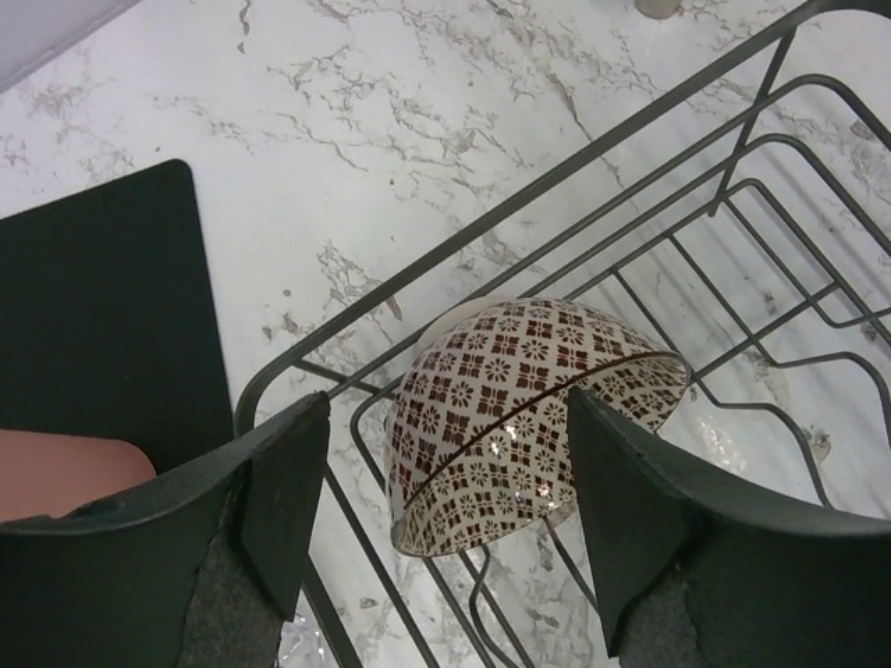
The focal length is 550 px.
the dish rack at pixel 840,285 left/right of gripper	right
